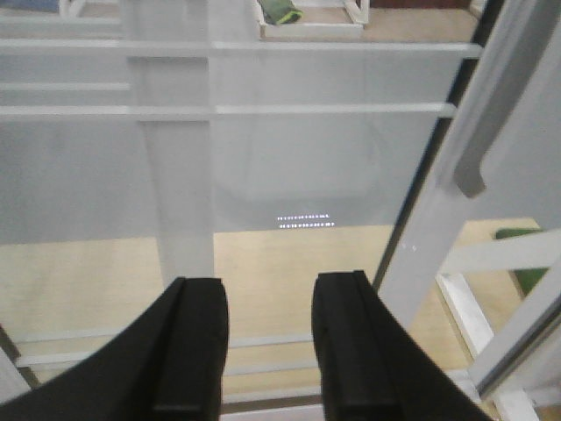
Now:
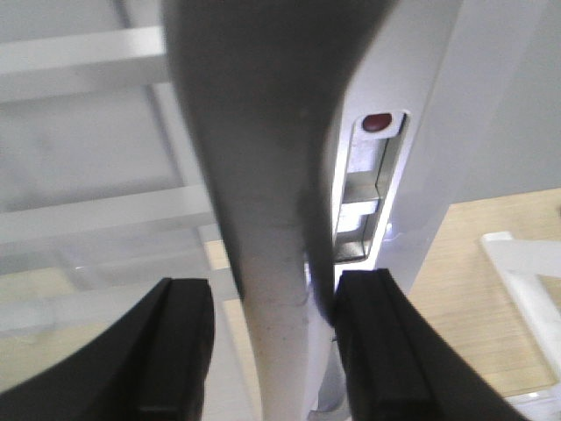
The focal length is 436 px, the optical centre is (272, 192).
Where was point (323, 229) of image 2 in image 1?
on the gripper
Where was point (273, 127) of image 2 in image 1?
out of view
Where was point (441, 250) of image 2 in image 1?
hidden
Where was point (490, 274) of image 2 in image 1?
[429, 279]
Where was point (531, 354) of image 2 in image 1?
[456, 343]
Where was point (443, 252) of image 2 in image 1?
hidden
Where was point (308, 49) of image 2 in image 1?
out of view
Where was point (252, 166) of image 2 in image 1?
out of view
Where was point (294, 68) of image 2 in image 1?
out of view
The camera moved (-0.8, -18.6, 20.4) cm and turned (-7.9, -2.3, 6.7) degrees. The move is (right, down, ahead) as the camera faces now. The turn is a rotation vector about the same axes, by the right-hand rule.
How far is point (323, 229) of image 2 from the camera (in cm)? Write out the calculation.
Same point in image 1: it moves with the camera, so can't triangulate
Estimated depth ≈ 8.8 cm
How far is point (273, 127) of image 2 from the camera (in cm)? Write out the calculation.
Same point in image 1: out of view, so can't triangulate
Estimated depth ≈ 6.2 cm
